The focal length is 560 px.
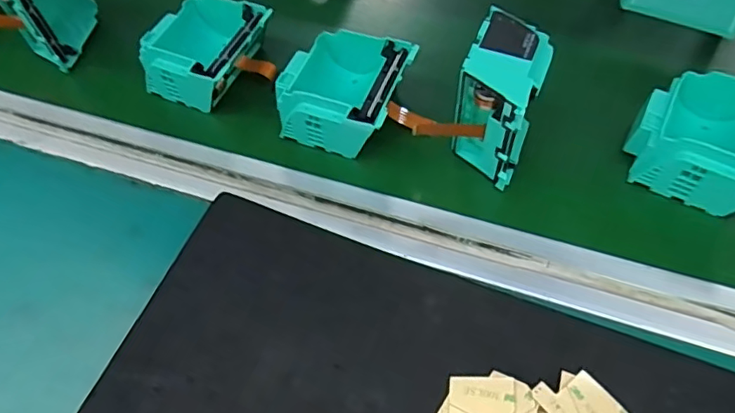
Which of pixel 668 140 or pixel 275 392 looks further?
pixel 668 140

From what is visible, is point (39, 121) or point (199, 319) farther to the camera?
point (39, 121)

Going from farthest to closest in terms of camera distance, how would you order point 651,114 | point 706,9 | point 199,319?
point 706,9
point 651,114
point 199,319

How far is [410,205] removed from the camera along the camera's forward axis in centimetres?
34.0

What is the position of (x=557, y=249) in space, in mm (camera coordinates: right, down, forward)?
(106, 24, 314)

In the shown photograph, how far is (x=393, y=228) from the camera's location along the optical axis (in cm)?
32.4

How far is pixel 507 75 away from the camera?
0.292 meters

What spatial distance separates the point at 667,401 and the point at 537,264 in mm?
89

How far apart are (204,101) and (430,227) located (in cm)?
17.3

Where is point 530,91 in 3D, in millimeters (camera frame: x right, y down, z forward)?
(83, -59, 288)

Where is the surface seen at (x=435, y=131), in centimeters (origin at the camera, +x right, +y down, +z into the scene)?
(3.9, -4.3, 32.6)

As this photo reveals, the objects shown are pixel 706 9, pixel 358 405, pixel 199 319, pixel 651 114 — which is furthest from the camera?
pixel 706 9

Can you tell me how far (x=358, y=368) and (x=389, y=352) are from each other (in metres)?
0.017

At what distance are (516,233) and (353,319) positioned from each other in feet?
0.352

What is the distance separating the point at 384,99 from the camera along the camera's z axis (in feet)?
1.117

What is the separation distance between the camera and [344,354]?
0.280 metres

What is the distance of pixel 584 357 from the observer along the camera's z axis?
0.884 feet

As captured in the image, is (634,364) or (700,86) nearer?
(634,364)

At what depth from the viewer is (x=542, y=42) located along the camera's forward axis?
1.009ft

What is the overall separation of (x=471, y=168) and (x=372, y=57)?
10.6 cm

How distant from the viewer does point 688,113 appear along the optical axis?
12.96 inches

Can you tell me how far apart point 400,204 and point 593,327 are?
12.6 centimetres

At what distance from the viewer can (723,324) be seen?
0.286m
